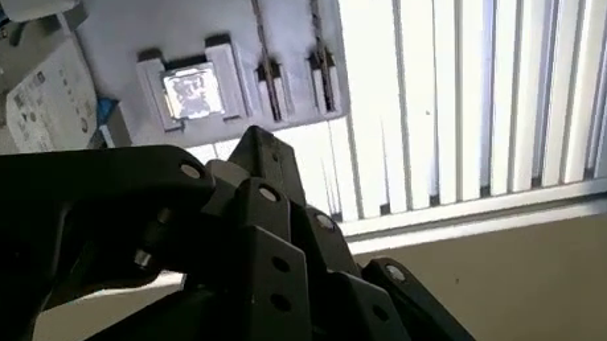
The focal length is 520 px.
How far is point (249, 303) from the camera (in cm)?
7.8
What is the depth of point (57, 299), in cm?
8.8
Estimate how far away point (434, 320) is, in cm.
10.2
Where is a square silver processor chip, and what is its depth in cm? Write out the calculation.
Pixel: (193, 95)
Edge pixels: (167, 99), (219, 87)
Span in the image = sqrt((219 - 167)^2 + (99 - 87)^2) = 53 px
Real span: about 3.6 cm
Distance = focal length * real span / span in the image = 520 * 3.6 / 53 = 35.3 cm
